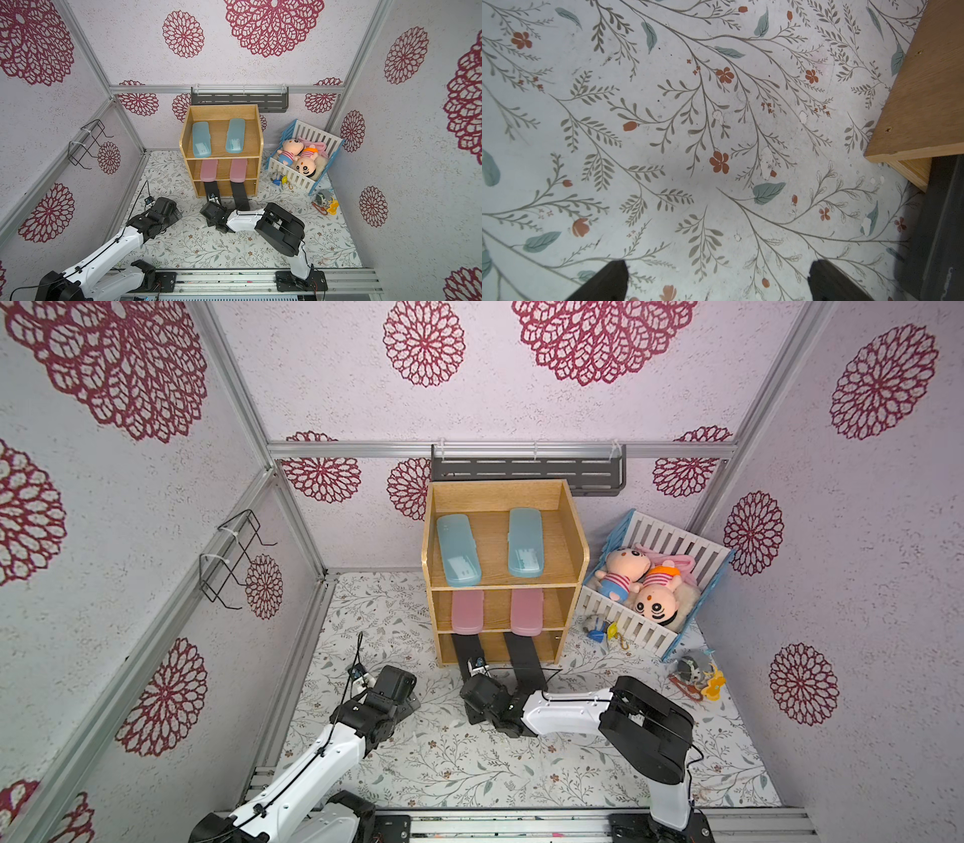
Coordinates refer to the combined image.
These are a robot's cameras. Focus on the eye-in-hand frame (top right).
In camera coordinates, the shelf at x=957, y=71 has a depth of 16.9 centimetres.
From the camera's viewpoint, the farther of the spot at pixel x=788, y=109 and the spot at pixel x=638, y=244 is the spot at pixel x=788, y=109.
The estimated depth of the spot at pixel x=877, y=68 from the camera is 22.1 centimetres.
The camera's distance to the spot at pixel x=932, y=101 comes out to 17.3 centimetres.
Between the spot at pixel x=526, y=244 and the spot at pixel x=835, y=244, the one lying at greater depth is the spot at pixel x=835, y=244.
